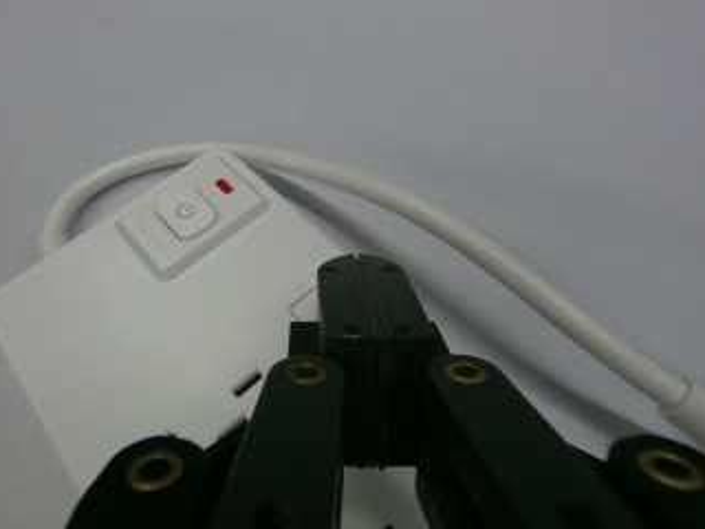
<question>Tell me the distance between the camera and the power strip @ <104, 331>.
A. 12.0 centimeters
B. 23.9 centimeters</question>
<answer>A</answer>
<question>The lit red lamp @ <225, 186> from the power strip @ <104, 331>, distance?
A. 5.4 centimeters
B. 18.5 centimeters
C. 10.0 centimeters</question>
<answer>A</answer>
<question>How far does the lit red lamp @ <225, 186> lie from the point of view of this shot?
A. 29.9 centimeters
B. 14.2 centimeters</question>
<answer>B</answer>
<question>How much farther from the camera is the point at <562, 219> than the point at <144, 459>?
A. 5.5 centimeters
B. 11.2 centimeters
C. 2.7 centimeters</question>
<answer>B</answer>
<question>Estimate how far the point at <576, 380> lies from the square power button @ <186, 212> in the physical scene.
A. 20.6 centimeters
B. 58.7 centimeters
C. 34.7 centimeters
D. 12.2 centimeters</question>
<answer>D</answer>
